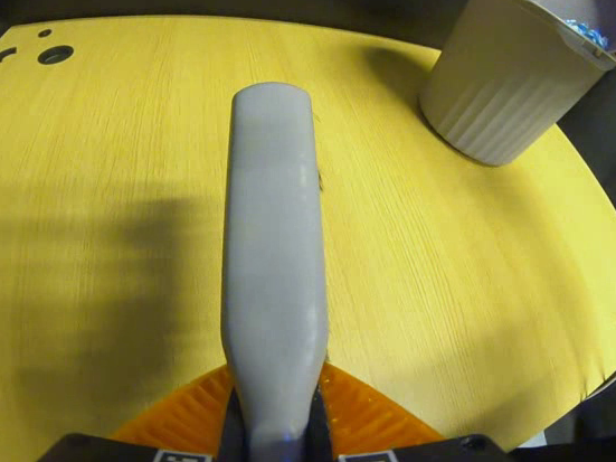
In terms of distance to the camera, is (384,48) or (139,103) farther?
(384,48)

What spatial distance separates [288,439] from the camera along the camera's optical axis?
0.09 m

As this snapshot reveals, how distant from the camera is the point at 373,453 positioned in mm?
75

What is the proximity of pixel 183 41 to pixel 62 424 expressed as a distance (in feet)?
1.66

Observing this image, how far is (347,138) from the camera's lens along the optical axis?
1.254 feet

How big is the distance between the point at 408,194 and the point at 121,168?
284 millimetres

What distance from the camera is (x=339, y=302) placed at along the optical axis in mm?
280

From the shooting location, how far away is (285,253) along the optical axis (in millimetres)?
114

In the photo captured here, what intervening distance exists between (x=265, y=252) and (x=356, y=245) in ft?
0.68

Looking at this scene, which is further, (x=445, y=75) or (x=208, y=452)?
(x=445, y=75)

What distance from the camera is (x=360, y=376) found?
0.25m

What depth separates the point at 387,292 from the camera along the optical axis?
11.67 inches

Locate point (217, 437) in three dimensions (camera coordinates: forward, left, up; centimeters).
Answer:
(8.7, 2.5, -7.1)

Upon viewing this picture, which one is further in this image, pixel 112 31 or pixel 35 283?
pixel 112 31

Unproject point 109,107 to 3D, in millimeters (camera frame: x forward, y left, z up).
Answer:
(312, 208, 144)

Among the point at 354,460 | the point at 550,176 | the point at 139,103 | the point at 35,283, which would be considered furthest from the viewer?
the point at 550,176

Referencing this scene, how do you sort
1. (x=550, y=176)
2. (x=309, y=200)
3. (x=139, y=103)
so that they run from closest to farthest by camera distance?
(x=309, y=200) < (x=139, y=103) < (x=550, y=176)

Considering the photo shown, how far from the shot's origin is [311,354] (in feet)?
0.34

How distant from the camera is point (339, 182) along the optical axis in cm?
34.4

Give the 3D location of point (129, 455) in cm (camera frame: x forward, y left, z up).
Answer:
(6.4, 4.2, -6.6)

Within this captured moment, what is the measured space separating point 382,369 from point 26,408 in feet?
0.89

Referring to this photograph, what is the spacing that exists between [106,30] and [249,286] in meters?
0.51
